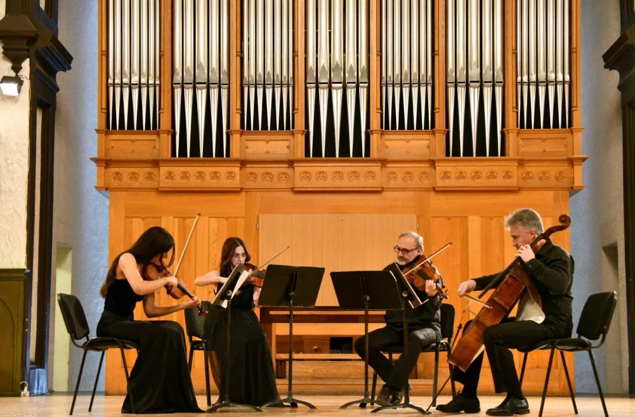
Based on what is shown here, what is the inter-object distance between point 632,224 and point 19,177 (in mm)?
5992

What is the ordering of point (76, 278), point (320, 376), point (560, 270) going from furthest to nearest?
1. point (76, 278)
2. point (320, 376)
3. point (560, 270)

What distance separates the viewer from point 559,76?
9438 millimetres

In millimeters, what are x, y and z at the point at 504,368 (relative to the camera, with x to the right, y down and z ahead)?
(1159, 993, 5727)

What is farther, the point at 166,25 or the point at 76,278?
the point at 76,278

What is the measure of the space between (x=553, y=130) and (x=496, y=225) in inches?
44.8

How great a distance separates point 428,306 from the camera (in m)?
6.68

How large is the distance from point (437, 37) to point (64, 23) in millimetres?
4681

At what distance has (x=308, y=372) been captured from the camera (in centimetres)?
864

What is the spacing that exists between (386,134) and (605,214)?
2.74 m

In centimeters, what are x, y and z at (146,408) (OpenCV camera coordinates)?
(-109, 127, 589)

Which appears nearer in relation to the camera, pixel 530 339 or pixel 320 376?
pixel 530 339

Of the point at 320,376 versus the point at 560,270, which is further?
the point at 320,376

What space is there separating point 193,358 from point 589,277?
484cm

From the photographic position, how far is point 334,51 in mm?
9562

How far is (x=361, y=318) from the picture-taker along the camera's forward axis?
8.70 meters

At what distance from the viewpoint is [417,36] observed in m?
9.57

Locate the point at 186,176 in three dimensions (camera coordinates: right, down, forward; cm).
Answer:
(-134, -33, 938)

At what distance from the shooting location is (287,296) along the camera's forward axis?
250 inches

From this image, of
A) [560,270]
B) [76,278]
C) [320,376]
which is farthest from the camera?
[76,278]

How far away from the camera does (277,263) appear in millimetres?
9203

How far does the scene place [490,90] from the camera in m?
9.45

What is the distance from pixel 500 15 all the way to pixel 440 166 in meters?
1.73
